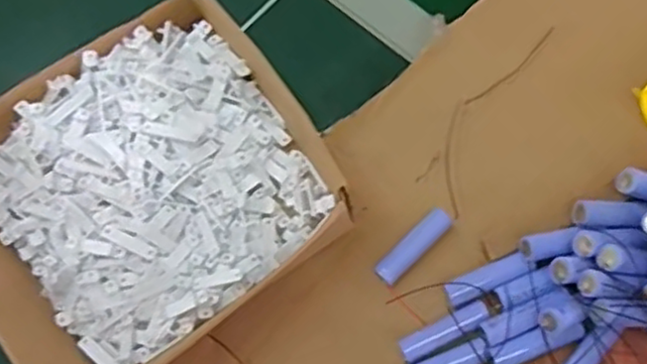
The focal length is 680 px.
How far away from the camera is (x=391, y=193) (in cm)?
51.9

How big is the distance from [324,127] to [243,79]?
0.07 meters

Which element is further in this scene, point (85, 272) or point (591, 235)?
point (85, 272)

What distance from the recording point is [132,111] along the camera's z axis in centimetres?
52.4

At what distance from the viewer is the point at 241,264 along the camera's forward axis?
487 mm

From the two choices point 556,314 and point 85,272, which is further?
point 85,272

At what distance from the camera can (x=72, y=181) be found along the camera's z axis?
506 mm

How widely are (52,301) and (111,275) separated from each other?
0.143ft

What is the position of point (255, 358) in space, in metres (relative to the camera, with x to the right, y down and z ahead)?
(-0.046, 0.126, 0.486)

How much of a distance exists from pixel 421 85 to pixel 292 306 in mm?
200

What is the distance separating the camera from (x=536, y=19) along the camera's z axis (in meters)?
0.56

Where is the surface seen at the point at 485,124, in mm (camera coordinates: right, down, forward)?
(126, -44, 523)

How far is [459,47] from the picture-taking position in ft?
1.81

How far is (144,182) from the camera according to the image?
0.51 m

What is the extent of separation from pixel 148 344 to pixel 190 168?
129 mm

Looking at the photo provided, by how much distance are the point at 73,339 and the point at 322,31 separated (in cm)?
30.1

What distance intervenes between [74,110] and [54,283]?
0.12m

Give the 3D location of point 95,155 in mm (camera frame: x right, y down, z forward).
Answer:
(-152, -15, 508)

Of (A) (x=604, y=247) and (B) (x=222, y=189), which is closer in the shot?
(A) (x=604, y=247)

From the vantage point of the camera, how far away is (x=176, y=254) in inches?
19.45

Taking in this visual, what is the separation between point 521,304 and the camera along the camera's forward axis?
17.59 inches
